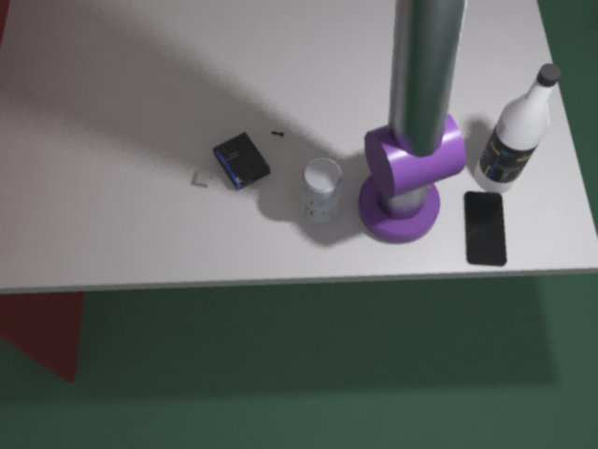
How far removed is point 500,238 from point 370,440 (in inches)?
29.70

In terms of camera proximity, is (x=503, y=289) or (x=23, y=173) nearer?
(x=23, y=173)

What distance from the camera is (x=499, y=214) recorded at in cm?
117.1

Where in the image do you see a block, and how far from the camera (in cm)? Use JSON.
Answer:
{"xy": [204, 178], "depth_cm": 119.8}

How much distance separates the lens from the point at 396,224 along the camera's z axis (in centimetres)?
113.4

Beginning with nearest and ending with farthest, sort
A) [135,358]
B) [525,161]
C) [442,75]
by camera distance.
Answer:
[442,75]
[525,161]
[135,358]

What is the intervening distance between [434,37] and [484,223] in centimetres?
47.0

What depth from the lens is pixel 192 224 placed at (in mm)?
1172

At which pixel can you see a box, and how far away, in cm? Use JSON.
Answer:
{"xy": [241, 161], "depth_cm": 119.9}

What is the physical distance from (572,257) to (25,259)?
0.95 m

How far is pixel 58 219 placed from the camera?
117.7 cm

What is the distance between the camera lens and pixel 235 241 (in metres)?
1.16

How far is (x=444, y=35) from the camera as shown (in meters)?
0.78

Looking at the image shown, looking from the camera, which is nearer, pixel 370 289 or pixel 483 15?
pixel 483 15

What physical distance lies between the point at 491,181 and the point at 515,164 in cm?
7.1

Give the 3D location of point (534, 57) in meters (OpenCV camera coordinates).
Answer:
(0.481, -0.340, 1.335)

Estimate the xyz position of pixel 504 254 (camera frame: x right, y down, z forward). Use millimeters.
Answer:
(356, 53, 1137)

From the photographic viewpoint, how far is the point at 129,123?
4.153 feet

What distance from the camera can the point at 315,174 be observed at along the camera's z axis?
107.6 centimetres
